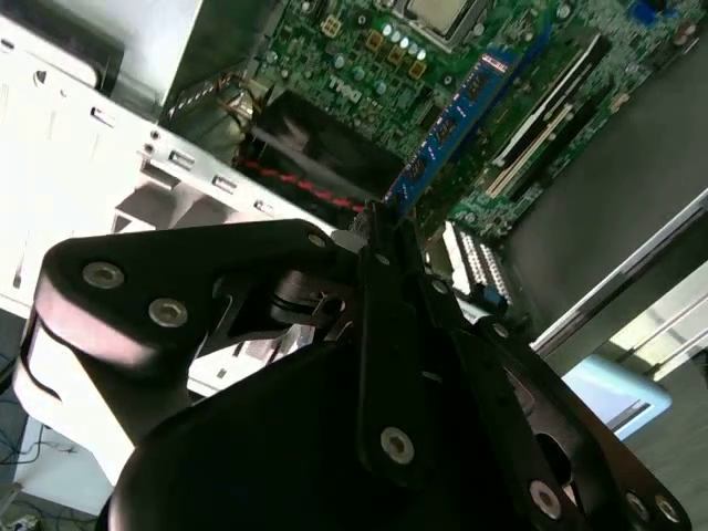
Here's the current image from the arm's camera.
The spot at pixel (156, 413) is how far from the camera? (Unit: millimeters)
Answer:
Around 71mm.
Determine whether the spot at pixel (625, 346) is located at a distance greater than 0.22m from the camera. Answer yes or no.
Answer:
yes
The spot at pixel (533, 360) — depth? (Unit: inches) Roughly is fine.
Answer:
It's about 5in away.
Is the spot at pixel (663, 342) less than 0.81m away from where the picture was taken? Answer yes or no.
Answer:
yes
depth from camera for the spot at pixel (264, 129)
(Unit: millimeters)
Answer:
The spot at pixel (264, 129) sits about 211mm away.
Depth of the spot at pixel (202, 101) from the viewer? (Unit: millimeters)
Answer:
The depth is 257mm.
